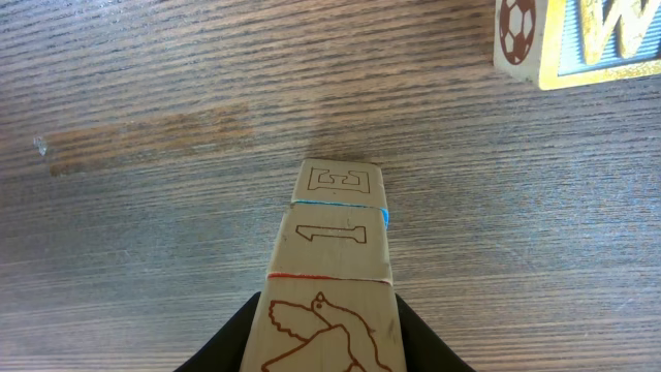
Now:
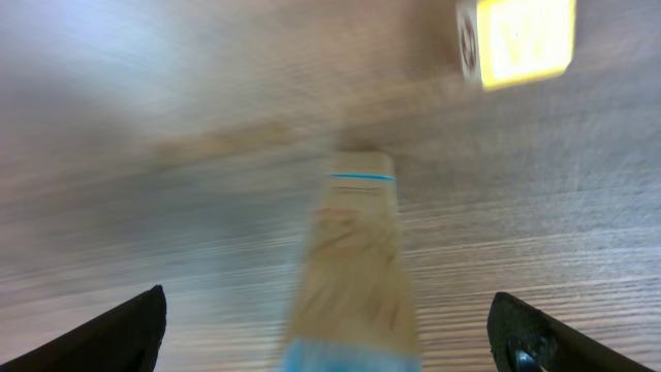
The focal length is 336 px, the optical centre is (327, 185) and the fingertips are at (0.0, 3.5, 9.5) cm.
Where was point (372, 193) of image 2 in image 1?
[355, 238]
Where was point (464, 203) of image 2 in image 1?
[471, 230]
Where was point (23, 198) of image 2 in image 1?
out of view
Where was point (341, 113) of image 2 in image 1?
[319, 107]
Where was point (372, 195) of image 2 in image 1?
[355, 242]
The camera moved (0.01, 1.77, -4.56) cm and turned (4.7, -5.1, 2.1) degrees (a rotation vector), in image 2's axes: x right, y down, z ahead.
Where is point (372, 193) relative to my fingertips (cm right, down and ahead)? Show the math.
In image 1: (355, 238)
Lens distortion: small
Without the rotation = (355, 238) rotated by (-4.7, 5.1, -2.1) degrees = (389, 266)
Shift in y = 266 - 193 = 73 px
Pixels from centre = 266 - 185 = 81 px
Depth = (focal length * move down - pixels from centre * move ahead) / shift = (336 * 1.77 - 81 * (-4.56)) / 73 = (594.72 - (-369.36)) / 73 = 964.08 / 73 = 13.2 cm
Right of the camera = (x - centre x) * depth / focal length = (372 - 327) * 13.2 / 336 = 1.8 cm
Down from the camera = (y - centre y) * depth / focal length = (193 - 185) * 13.2 / 336 = 0.3 cm
Offset = (right, down, depth) - fingertips = (1.8, 0.3, 13.2) - (0.0, 3.5, 9.5) = (1.8, -3.2, 3.7) cm
Is that point where the fingertips would close? no
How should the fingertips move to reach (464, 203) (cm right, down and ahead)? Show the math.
In image 1: (471, 230)
Lens distortion: small
Without the rotation = (471, 230) rotated by (-4.7, 5.1, -2.1) degrees = (513, 255)
Shift in y = 255 - 203 = 52 px
Pixels from centre = 255 - 185 = 70 px
Depth = (focal length * move down - pixels from centre * move ahead) / shift = (336 * 1.77 - 70 * (-4.56)) / 52 = (594.72 - (-319.2)) / 52 = 913.92 / 52 = 17.6 cm
Right of the camera = (x - centre x) * depth / focal length = (464 - 327) * 17.6 / 336 = 7.2 cm
Down from the camera = (y - centre y) * depth / focal length = (203 - 185) * 17.6 / 336 = 0.9 cm
Offset = (right, down, depth) - fingertips = (7.2, 0.9, 17.6) - (0.0, 3.5, 9.5) = (7.2, -2.6, 8.1) cm
Is that point where the fingertips would close? no
